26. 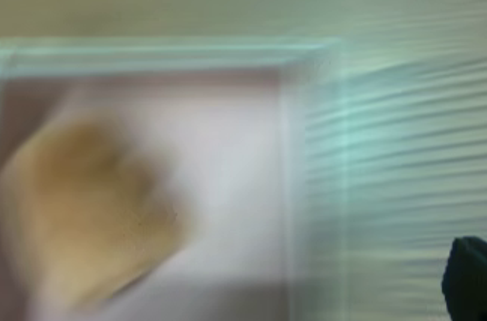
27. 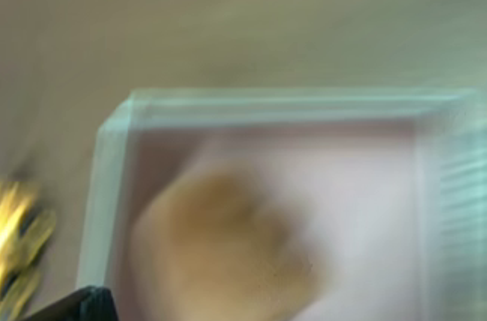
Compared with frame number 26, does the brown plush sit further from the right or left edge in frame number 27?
left

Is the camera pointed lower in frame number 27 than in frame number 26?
no

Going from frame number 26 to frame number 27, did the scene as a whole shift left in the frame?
no

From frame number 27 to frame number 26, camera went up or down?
down

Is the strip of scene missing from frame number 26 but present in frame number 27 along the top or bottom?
top

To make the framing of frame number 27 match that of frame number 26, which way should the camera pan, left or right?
right

